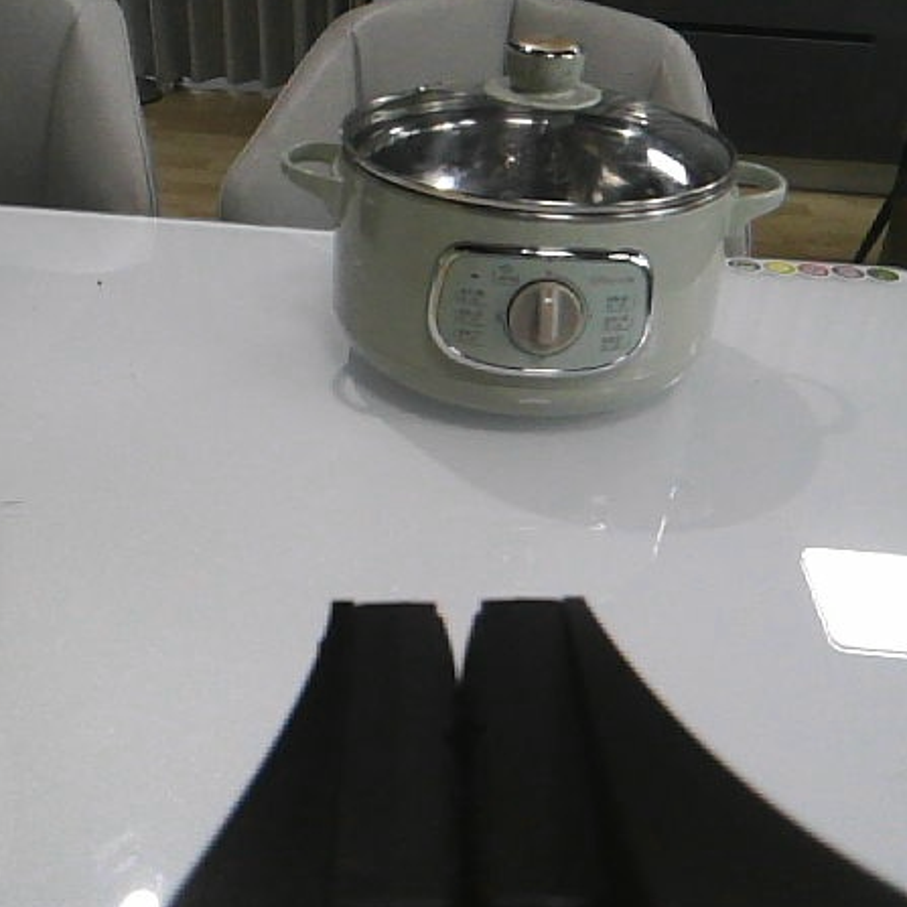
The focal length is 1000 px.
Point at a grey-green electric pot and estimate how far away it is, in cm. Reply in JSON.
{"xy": [538, 220], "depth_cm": 50.5}
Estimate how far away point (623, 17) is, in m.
0.932
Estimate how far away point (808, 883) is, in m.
0.070
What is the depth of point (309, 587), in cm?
46.1
